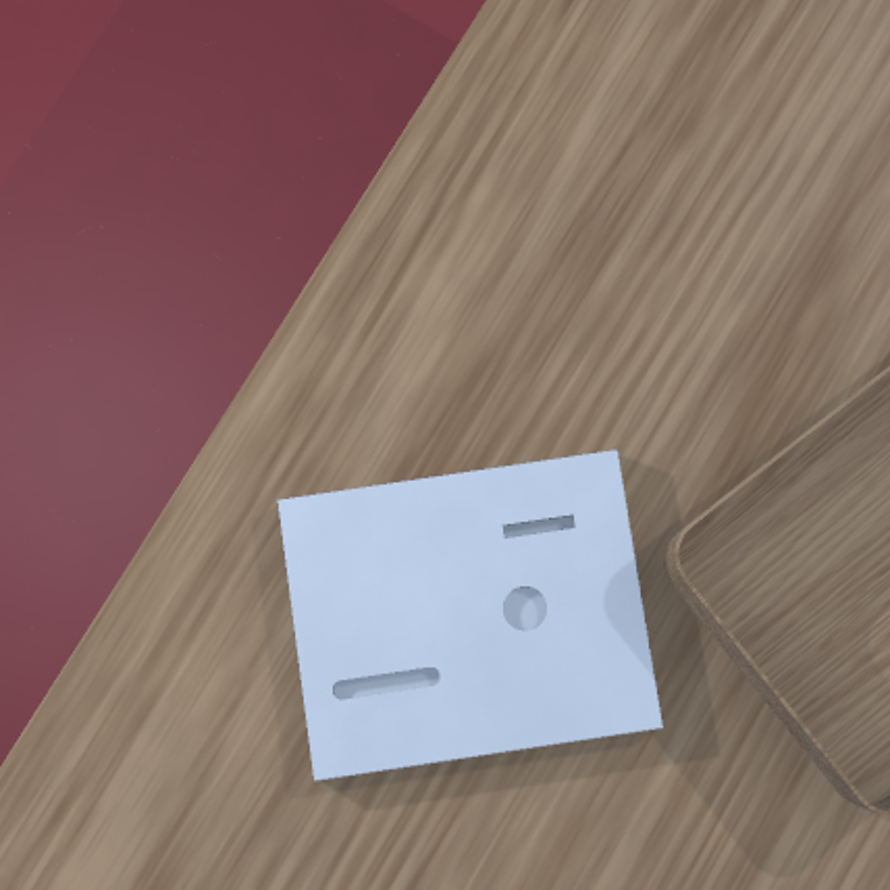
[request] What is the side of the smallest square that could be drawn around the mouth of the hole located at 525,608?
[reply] 0.023 meters.
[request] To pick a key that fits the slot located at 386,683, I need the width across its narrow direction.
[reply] 0.010 meters.
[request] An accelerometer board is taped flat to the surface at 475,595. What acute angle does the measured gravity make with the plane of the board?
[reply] 90°.
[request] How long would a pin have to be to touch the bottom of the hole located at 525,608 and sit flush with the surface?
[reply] 0.004 meters.
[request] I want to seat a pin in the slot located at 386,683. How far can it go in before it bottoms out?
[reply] 0.005 meters.
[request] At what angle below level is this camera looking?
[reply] 80°.
